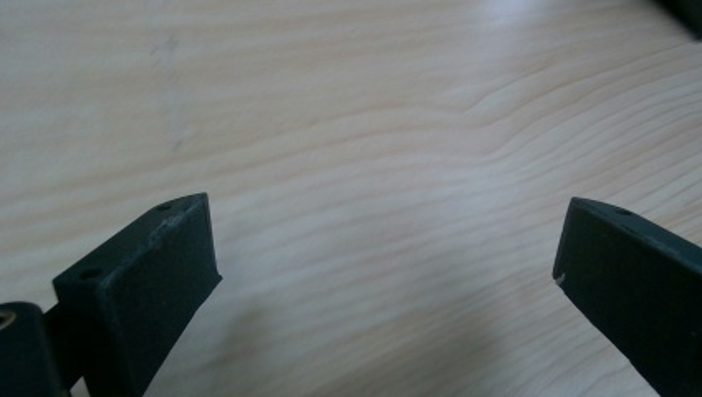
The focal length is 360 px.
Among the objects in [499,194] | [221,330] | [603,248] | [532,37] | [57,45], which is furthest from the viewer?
[532,37]

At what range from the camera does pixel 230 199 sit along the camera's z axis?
129 millimetres

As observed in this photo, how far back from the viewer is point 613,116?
163 millimetres

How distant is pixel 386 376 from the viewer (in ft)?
0.337

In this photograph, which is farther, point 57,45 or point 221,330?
point 57,45

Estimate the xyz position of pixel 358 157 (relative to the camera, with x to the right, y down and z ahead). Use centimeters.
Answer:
(0.3, -1.6, 14.2)

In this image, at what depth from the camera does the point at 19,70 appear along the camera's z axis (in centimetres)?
15.4

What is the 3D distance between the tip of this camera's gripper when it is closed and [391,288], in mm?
22

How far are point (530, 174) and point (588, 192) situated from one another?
0.023 m

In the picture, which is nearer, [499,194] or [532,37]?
[499,194]

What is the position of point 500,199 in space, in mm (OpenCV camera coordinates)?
(57, 0, 137)

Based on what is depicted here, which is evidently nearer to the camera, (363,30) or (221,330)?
(221,330)

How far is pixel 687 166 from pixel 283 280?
6.78 inches

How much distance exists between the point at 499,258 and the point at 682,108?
131mm

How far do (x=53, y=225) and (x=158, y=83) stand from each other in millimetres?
72

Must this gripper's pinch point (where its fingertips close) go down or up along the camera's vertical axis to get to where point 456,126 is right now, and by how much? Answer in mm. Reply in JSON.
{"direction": "up", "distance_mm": 39}

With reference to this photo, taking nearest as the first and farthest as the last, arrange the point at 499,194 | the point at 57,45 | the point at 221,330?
the point at 221,330 → the point at 499,194 → the point at 57,45

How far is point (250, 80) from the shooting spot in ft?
0.530

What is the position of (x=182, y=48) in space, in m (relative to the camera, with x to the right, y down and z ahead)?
(-0.080, -0.072, 0.170)

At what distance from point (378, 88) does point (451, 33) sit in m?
0.061

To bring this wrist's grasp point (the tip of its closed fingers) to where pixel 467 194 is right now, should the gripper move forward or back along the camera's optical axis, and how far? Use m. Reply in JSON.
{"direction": "forward", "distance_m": 0.024}

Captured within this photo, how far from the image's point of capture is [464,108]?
16.1cm

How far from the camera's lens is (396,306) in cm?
11.3

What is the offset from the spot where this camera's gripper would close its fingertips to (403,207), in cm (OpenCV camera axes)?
(1.0, -0.4, 1.9)

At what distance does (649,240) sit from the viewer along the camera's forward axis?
6.4cm

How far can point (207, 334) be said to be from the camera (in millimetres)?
105
